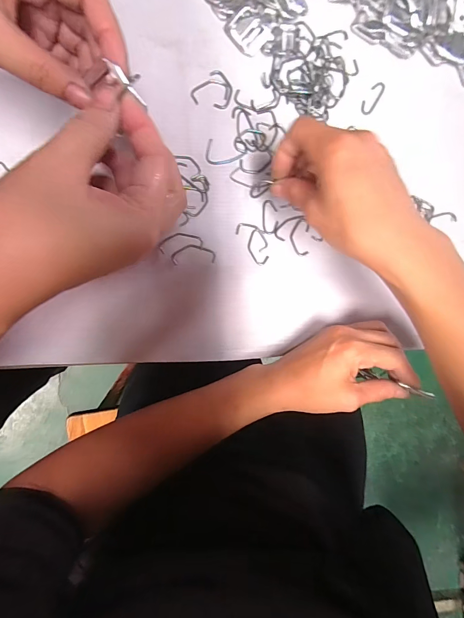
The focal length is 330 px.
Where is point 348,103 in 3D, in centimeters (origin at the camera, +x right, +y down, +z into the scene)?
(11.0, -19.4, 31.2)

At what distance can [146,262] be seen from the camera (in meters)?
0.295

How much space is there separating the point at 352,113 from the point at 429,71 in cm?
8.4

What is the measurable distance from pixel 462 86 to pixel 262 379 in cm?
34.1

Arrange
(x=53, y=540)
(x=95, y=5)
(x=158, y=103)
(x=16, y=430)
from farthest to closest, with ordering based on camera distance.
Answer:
(x=16, y=430) > (x=158, y=103) > (x=53, y=540) > (x=95, y=5)

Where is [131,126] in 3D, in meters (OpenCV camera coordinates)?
(-0.052, -0.094, 0.170)

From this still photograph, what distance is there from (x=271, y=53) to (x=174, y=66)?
0.089 m

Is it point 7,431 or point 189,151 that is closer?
point 189,151

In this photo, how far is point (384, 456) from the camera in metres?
1.176

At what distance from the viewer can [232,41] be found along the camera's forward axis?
297mm

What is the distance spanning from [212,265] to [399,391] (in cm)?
19.6

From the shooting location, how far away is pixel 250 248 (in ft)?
1.015

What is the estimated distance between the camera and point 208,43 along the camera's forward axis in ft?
0.974

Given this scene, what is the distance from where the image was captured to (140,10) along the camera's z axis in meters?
0.293

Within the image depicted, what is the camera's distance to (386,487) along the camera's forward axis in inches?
47.57

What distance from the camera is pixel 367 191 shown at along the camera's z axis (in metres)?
0.195

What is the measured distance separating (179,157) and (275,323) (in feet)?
0.577

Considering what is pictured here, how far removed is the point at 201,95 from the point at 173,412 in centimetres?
28.0

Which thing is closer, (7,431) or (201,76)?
(201,76)

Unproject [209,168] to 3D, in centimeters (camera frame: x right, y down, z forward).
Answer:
(-2.1, -12.9, 30.3)

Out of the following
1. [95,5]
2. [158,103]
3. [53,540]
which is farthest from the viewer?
[158,103]

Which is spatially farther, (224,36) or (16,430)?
(16,430)

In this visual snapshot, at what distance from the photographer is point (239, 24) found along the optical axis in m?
0.291
